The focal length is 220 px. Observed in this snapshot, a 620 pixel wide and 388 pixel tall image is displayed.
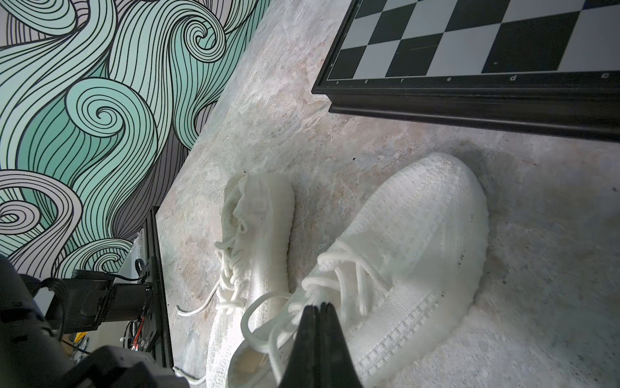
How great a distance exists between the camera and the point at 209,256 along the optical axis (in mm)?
369

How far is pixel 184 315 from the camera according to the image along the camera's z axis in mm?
361

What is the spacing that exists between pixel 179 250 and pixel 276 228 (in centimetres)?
32.9

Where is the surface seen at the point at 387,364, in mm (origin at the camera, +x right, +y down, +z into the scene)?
(44, 101, 135)

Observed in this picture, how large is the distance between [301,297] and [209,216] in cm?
33.1

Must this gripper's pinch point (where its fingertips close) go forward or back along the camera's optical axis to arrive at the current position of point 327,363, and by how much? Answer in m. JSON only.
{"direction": "back", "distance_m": 0.031}

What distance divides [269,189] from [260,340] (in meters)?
0.140

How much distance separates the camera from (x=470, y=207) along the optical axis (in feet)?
0.456

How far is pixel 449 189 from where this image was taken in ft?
0.469

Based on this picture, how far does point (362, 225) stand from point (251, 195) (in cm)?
13.5

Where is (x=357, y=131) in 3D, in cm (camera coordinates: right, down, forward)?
(4.8, -6.3, 24.7)

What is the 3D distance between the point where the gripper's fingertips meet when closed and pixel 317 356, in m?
0.027

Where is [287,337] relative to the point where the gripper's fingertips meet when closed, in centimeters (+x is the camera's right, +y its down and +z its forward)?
(-2.0, 4.2, 5.2)

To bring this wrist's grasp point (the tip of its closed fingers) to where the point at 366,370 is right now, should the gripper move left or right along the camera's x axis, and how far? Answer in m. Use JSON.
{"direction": "right", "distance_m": 0.031}

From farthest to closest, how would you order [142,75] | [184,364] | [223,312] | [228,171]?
[142,75], [228,171], [184,364], [223,312]

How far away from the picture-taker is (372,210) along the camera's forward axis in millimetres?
160

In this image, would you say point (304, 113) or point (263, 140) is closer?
point (304, 113)

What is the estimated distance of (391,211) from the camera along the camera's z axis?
0.155m

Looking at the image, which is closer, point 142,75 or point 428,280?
point 428,280

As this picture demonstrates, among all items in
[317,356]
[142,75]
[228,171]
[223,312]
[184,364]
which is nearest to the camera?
[317,356]

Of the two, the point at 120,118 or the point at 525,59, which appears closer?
the point at 525,59

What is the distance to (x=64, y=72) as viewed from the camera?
18.41 inches

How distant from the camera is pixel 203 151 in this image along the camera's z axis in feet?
1.787

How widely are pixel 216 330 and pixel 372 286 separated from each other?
190mm

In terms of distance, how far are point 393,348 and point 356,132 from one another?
0.627 feet

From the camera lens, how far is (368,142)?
0.763 ft

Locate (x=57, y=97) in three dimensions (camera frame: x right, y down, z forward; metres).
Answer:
(-0.565, -0.191, 0.475)
